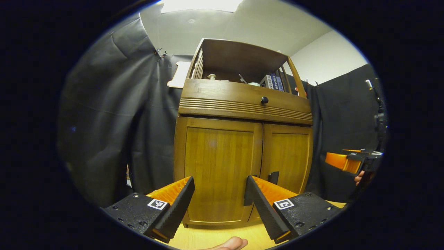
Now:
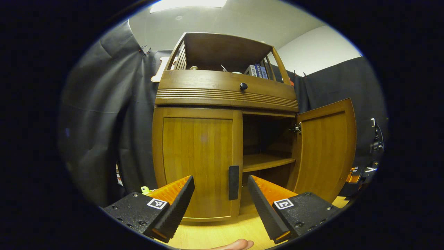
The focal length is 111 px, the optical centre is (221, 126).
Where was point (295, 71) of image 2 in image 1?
[308, 80]
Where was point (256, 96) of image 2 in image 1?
[275, 109]
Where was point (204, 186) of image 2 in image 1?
[221, 193]
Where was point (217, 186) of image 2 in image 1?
[234, 194]
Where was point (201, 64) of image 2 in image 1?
[218, 71]
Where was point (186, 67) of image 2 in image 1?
[203, 74]
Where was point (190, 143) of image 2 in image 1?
[213, 154]
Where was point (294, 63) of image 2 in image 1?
[306, 71]
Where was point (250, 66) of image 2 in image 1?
[266, 76]
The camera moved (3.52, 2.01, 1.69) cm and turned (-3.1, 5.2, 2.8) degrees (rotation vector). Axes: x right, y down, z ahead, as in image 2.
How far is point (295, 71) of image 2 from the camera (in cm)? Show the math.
In image 1: (308, 80)
Lens distortion: too large to triangulate
Depth ≈ 103.5 cm
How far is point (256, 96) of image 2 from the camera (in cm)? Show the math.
In image 1: (275, 109)
Lens distortion: too large to triangulate
Depth ≈ 34.7 cm
